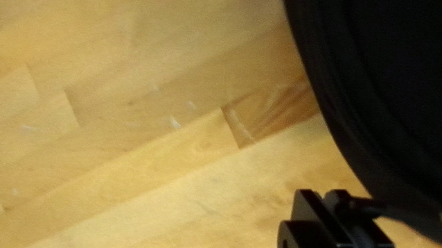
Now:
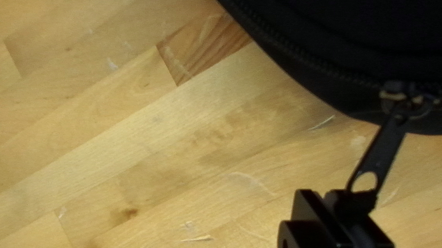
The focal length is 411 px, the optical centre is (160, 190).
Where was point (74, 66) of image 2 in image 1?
[135, 120]
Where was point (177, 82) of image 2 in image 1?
[240, 146]
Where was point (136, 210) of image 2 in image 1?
out of view
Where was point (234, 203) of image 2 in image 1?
out of view
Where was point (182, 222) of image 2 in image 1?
out of view
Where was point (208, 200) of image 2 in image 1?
out of view
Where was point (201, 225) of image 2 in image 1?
out of view
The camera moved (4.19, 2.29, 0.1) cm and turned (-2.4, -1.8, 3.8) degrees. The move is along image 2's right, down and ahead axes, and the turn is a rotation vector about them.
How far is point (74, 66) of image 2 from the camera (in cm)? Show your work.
Same point in image 1: (135, 120)
Lens distortion: small
With the camera's turn undone = (135, 120) rotated by (2.4, 1.8, -3.8) degrees = (143, 104)
Parallax in x = 143 - 74 = 69 px
Pixels from centre = 143 - 160 = -17 px
Depth = (focal length * move right - pixels from centre * move ahead) / parallax = (411 * 4.19 - (-17) * 0.1) / 69 = (1722.09 - (-1.7)) / 69 = 1723.79 / 69 = 25.0 cm
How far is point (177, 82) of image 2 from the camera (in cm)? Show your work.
Same point in image 1: (240, 146)
Lens distortion: small
With the camera's turn undone = (240, 146) rotated by (2.4, 1.8, -3.8) degrees = (250, 122)
Parallax in x = 250 - 177 = 73 px
Pixels from centre = 250 - 160 = 90 px
Depth = (focal length * move right - pixels from centre * move ahead) / parallax = (411 * 4.19 - 90 * 0.1) / 73 = (1722.09 - 9) / 73 = 1713.09 / 73 = 23.5 cm
